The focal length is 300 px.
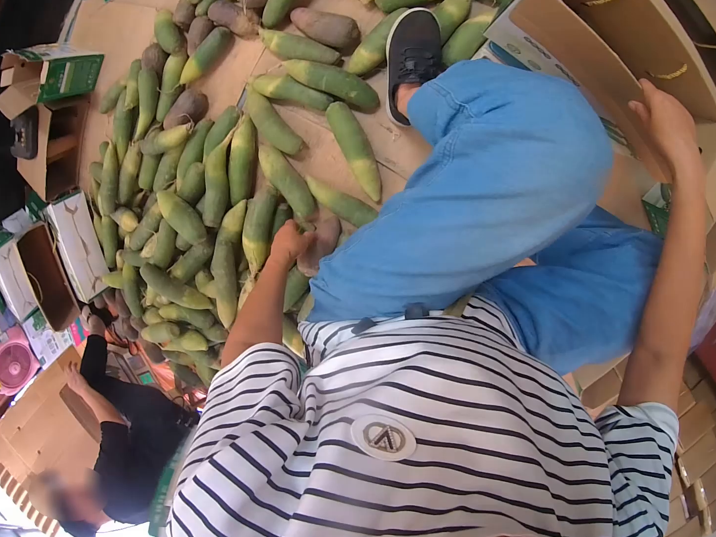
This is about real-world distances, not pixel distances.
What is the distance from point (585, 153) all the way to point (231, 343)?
1.297ft

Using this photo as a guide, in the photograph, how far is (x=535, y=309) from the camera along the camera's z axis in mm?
356

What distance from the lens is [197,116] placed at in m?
0.605

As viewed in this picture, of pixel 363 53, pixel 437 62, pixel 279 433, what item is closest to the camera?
pixel 279 433

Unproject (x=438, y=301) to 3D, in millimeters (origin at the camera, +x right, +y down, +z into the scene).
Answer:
(81, 33, 298)

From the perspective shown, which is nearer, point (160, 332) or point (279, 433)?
point (279, 433)

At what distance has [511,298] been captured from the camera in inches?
15.51

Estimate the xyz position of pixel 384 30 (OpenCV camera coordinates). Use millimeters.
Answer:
(50, -457, 448)

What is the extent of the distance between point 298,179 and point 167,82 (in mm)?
440

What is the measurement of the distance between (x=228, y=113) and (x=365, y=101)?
313 millimetres

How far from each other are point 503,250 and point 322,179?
1.698 feet

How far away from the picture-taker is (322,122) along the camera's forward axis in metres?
0.596

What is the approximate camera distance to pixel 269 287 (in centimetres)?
42.7

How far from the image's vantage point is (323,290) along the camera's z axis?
0.384 meters

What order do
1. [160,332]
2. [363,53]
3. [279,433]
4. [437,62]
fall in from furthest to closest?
[160,332] → [363,53] → [437,62] → [279,433]

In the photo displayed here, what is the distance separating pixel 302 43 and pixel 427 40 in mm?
247

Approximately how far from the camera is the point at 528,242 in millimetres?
195

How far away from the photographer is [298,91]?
52.7cm

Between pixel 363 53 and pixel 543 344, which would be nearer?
pixel 543 344

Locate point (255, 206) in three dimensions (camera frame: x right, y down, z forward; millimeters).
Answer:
(-221, -133, 615)

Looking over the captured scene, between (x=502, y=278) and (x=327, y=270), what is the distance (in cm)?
25.9

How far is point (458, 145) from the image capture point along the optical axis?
209 mm

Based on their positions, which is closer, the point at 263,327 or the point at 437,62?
the point at 263,327
